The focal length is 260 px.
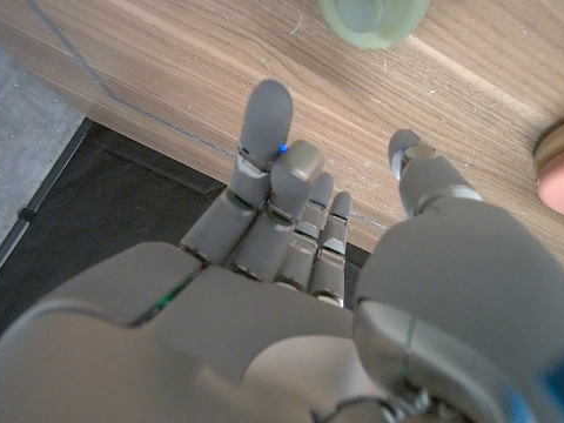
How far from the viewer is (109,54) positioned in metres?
0.371

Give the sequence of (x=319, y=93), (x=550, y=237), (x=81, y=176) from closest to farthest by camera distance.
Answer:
(x=319, y=93), (x=550, y=237), (x=81, y=176)

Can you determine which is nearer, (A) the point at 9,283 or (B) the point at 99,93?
(B) the point at 99,93

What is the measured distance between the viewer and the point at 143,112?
0.507 metres

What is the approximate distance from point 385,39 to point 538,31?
76 mm

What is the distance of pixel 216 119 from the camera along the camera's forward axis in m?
0.398

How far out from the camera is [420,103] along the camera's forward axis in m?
0.200

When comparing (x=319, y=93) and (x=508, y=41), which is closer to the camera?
(x=508, y=41)

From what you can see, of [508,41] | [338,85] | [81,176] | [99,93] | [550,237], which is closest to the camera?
[508,41]

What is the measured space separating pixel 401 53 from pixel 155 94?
14.39 inches

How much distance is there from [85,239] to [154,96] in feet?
1.532

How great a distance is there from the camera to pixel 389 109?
0.222 m

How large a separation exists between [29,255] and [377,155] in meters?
0.844

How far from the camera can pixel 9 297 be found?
0.686m

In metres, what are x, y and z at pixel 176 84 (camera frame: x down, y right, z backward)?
(-0.150, -0.131, -0.358)

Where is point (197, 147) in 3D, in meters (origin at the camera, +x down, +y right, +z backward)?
(-0.120, -0.167, -0.562)

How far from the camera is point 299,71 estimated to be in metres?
0.232

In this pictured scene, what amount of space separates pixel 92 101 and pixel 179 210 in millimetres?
275

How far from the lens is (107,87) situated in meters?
0.481

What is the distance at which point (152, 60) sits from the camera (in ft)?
1.097

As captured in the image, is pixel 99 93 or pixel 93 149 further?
pixel 93 149

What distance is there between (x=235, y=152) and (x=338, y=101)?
0.281m

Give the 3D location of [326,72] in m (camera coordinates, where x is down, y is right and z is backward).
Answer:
(-0.106, 0.038, -0.218)
